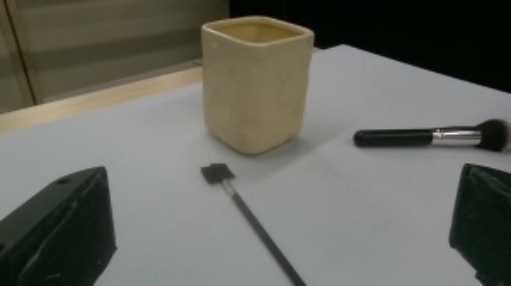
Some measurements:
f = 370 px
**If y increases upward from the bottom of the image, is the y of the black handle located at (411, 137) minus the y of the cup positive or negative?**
Negative

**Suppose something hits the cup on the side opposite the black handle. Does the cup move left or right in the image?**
Right

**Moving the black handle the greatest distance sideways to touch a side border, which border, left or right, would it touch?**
Left

